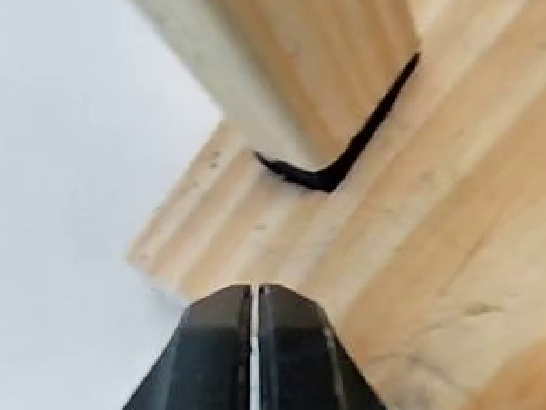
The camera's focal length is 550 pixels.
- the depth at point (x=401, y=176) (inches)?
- ~4.6 inches
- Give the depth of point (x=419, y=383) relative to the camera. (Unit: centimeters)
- ~9.9 centimeters
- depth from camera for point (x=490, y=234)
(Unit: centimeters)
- ~10.9 centimeters
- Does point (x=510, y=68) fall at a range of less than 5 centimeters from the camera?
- no
